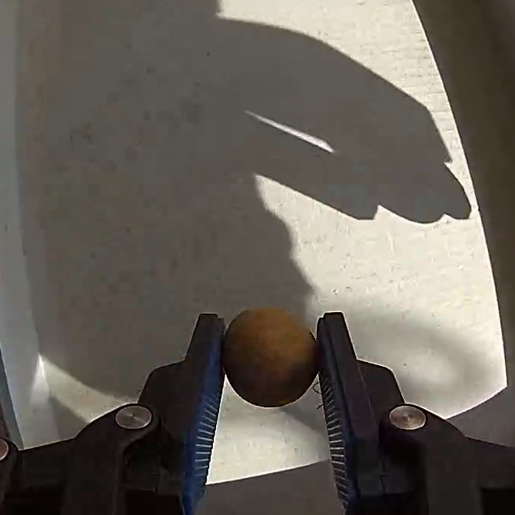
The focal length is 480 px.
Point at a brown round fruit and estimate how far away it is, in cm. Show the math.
Location: (268, 347)
Edges: (270, 307), (270, 407)
Size in the image = 407 - 307 = 100 px
True size: about 2.5 cm
Distance from the camera = focal length * true size / size in the image = 480 * 2.5 / 100 = 12.0 cm
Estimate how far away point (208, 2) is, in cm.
18.0
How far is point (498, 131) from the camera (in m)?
0.178
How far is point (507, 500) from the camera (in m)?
0.063
